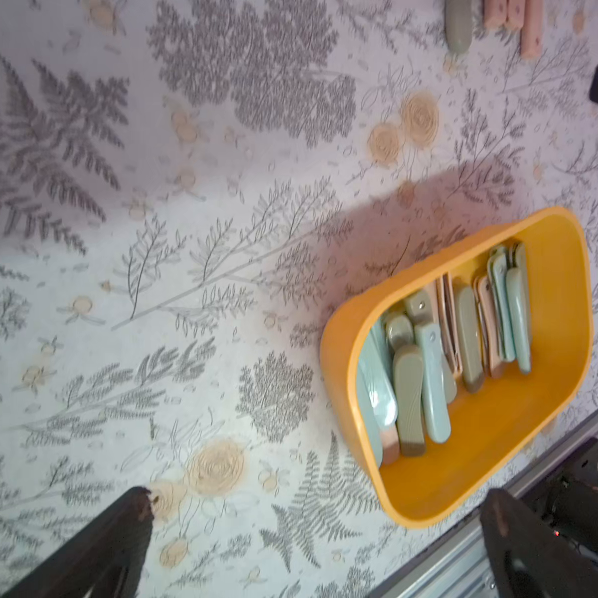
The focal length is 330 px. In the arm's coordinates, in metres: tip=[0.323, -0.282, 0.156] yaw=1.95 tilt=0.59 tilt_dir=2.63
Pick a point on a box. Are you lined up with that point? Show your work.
Box: pixel (532, 414)
Spot straight below the gripper: (224, 368)
Error right in the picture ≈ 0.249 m
Error up in the picture ≈ -0.057 m
Picture right, in the arm's axes = (cos(yaw), sin(yaw)) = (cos(1.95), sin(1.95)) = (-0.370, 0.929)
Picture up, in the arm's axes = (-sin(yaw), cos(yaw)) = (-0.929, -0.370)
Move = error right · picture right + error up · picture up = 0.249 · (-0.370, 0.929) + (-0.057) · (-0.929, -0.370) = (-0.039, 0.252) m
Target = tip + move = (0.323, -0.282) + (-0.039, 0.252) = (0.284, -0.030) m
Distance to move = √((-0.039)² + 0.252²) = 0.255 m
Lined up (within 0.02 m)? 0.255 ≥ 0.02, so no
